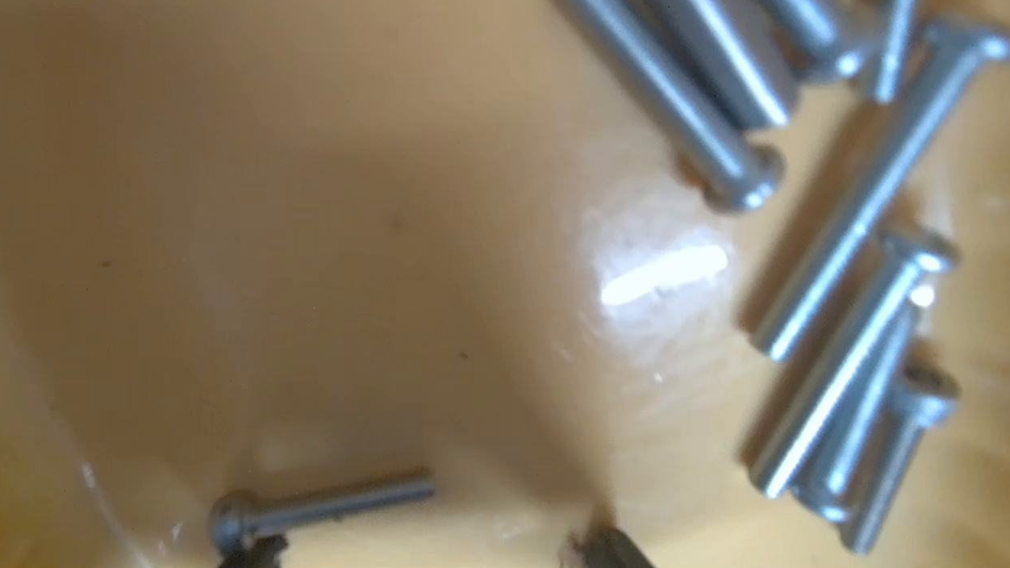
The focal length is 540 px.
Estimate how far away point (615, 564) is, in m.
0.08
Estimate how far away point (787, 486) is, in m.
0.09
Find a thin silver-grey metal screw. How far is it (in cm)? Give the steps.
Pixel: (918, 255)
Endpoints: (750, 477), (930, 233)
Size in pixels = sqrt((930 - 750)**2 + (477 - 233)**2) = 303 px
True size ~ 4.2 cm
Distance = focal length * true size / size in pixels = 540 * 4.2 / 303 = 7.5 cm
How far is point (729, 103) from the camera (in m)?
0.06
